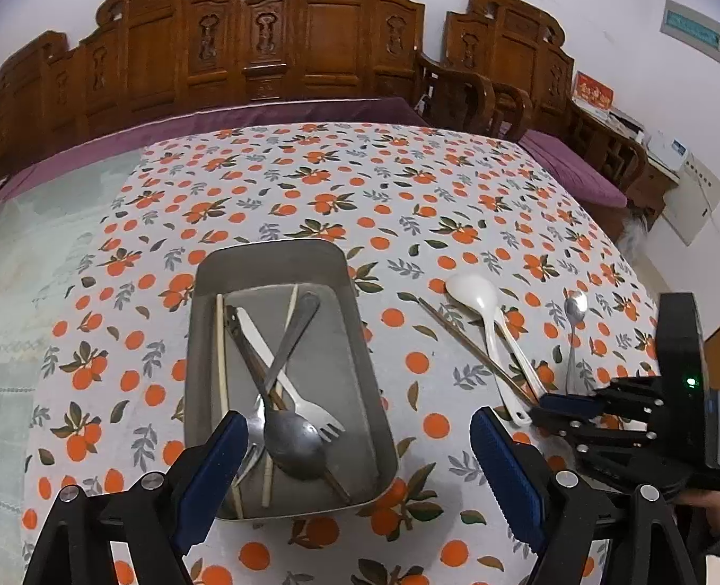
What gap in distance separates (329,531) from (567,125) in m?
1.786

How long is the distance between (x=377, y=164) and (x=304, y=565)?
0.516 metres

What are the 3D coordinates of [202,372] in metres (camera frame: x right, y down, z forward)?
(-0.115, 0.056, 0.213)

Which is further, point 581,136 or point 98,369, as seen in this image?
point 581,136

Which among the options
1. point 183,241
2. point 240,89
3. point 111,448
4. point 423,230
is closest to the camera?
point 111,448

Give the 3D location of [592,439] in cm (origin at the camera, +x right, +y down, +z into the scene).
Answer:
(16.0, 9.5, 16.4)

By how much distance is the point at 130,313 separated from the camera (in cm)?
26.7

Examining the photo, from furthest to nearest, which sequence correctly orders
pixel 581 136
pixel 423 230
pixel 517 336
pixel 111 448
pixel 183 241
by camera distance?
pixel 581 136
pixel 423 230
pixel 183 241
pixel 517 336
pixel 111 448

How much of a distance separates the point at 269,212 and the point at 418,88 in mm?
1055

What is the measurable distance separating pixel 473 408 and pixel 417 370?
2.24 inches

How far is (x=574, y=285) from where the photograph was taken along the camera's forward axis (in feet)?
1.202

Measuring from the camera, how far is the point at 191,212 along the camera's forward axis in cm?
37.7

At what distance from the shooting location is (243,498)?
0.178 metres

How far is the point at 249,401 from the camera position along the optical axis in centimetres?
22.6

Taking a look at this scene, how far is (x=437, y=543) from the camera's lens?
0.171 metres

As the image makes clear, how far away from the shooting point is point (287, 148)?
51.3cm

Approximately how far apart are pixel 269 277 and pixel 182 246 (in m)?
0.134

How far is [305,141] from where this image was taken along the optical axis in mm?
538

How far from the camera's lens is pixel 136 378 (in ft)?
0.739

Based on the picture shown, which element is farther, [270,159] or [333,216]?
[270,159]

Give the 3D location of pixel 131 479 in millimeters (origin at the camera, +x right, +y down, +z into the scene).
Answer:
(-174, 135, 170)

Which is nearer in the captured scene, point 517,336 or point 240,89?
point 517,336

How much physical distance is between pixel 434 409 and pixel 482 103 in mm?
779
